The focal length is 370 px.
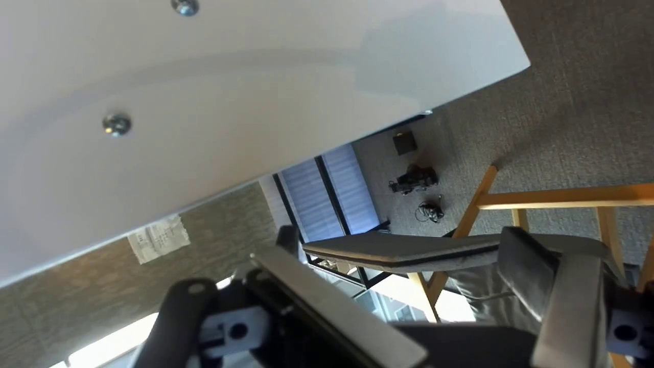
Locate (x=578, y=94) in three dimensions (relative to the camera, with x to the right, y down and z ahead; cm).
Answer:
(95.4, -35.2, 143.2)

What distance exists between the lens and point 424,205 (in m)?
2.52

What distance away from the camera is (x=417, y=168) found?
7.844ft

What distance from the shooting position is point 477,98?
185.0cm

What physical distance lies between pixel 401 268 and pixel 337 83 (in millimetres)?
938

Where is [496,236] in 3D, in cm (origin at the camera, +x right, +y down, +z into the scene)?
(45.6, 13.4, 101.2)

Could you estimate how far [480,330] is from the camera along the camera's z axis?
0.305 feet

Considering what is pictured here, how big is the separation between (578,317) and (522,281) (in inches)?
2.21

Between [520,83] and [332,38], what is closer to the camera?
[332,38]

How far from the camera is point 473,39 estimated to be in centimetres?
19.5

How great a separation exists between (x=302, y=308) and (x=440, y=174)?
91.73 inches

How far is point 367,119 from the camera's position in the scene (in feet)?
0.54

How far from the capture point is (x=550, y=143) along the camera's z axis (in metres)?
1.62

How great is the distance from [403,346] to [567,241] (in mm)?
1175

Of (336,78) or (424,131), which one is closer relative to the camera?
(336,78)

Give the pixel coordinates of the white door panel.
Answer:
(245, 92)

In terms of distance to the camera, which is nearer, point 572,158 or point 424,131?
point 572,158

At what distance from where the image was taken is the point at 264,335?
0.365 feet
